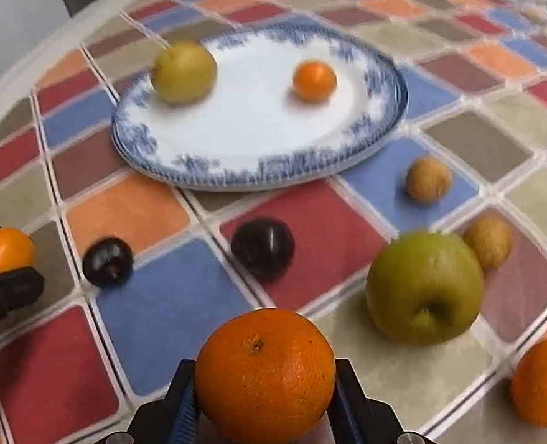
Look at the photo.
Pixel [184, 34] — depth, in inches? The camera is 15.2 inches from pixel [184, 34].
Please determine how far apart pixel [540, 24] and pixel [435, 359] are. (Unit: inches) The distance is about 21.9 inches.
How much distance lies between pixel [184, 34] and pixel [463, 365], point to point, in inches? Around 16.1 inches.
